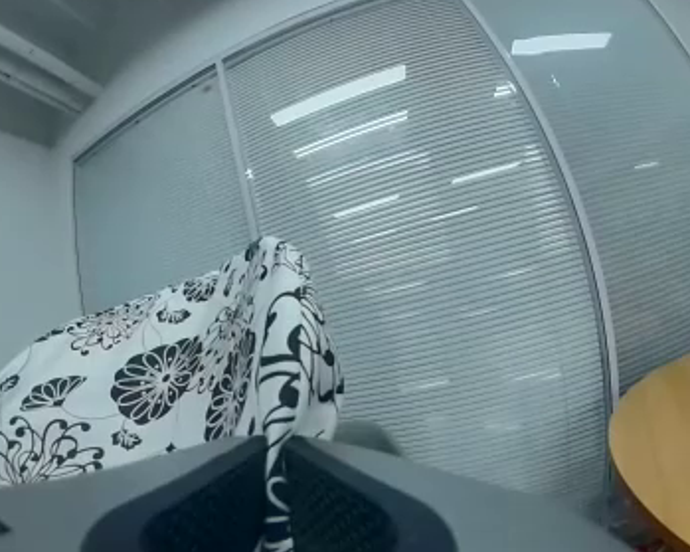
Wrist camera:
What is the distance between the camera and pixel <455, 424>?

21.0 in

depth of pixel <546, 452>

20.8 in

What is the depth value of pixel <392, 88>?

17.8 in

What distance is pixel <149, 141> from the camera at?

19.9 in

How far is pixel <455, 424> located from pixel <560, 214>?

16.4 in

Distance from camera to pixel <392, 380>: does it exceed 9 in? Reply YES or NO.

YES

